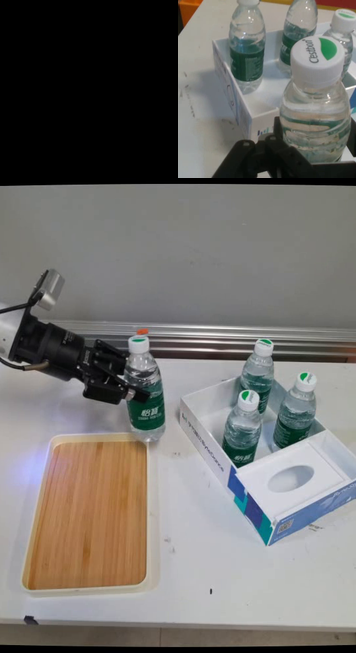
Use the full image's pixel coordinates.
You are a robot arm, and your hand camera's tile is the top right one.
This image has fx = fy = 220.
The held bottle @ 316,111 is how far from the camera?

Its depth is about 14.4 cm.

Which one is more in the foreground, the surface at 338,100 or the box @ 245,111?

The closer one is the surface at 338,100.

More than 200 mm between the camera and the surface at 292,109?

no

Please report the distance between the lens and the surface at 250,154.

12.9 cm, roughly.

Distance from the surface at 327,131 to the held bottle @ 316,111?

Estimated: 1.7 cm.

